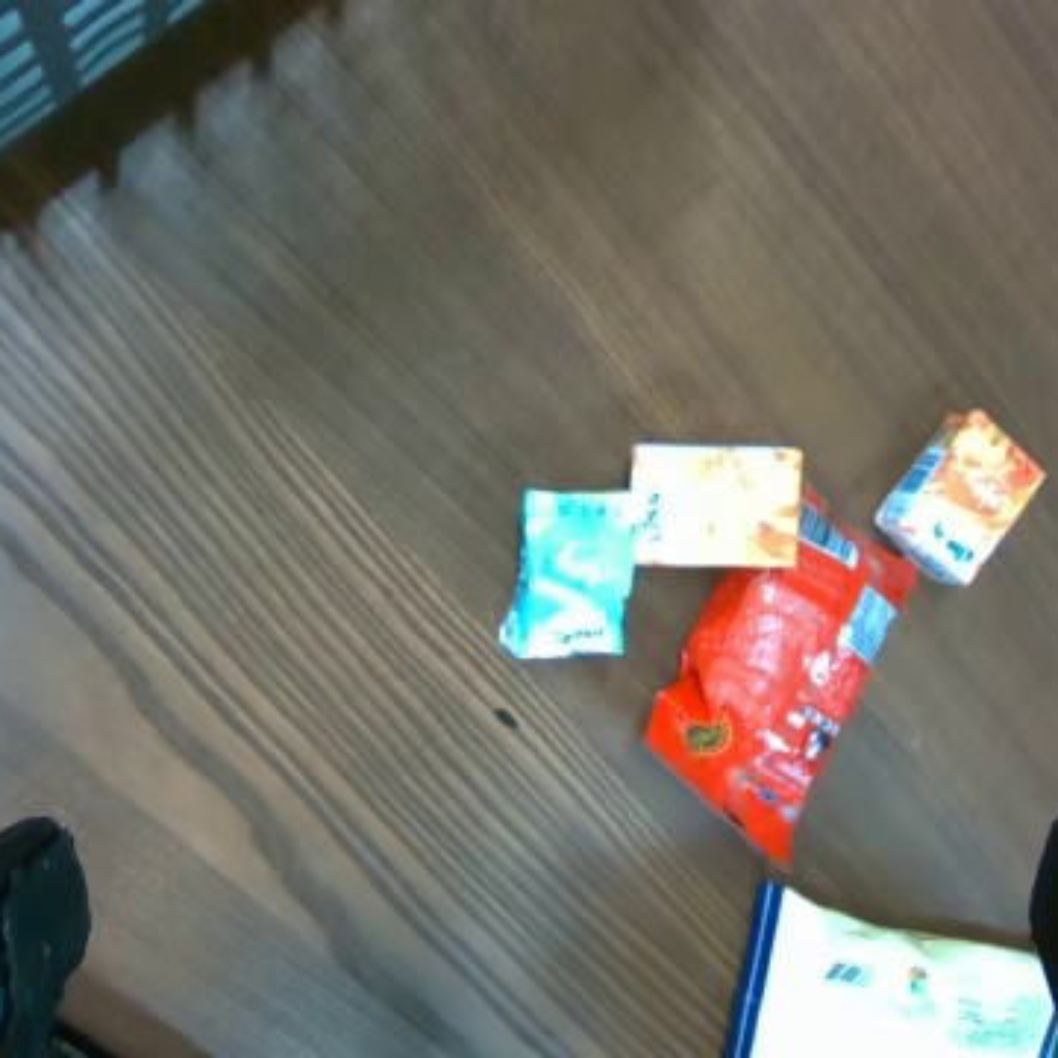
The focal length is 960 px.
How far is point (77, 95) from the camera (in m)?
0.34
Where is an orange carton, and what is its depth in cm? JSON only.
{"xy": [953, 504], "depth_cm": 46.6}
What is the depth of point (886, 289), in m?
0.47
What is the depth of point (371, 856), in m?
0.42
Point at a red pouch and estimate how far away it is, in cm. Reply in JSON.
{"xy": [756, 703], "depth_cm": 43.1}
